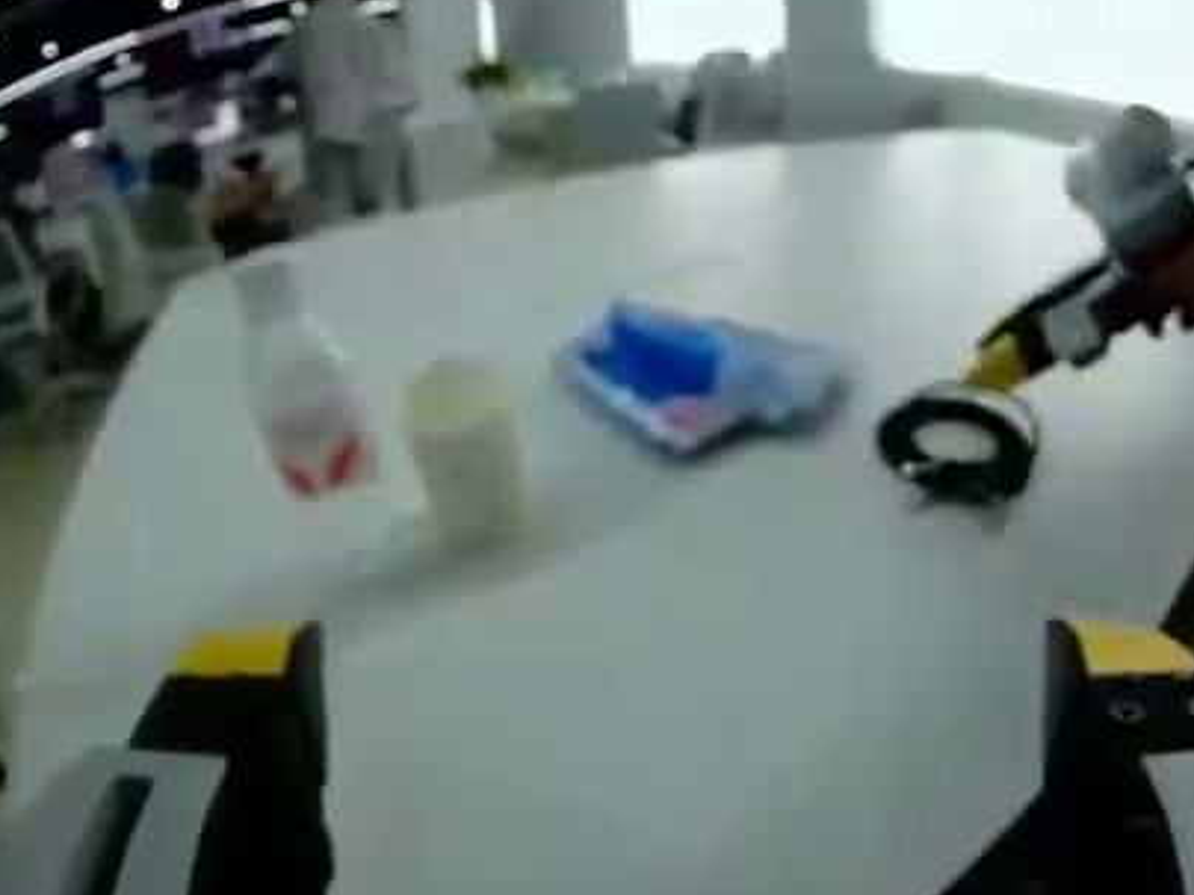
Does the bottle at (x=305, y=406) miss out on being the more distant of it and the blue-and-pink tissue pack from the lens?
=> Yes.
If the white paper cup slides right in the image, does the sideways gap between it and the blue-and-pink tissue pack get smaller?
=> Yes.
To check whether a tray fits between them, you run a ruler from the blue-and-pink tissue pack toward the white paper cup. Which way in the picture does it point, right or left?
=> Left.
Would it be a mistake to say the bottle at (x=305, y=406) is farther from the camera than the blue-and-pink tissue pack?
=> Yes.
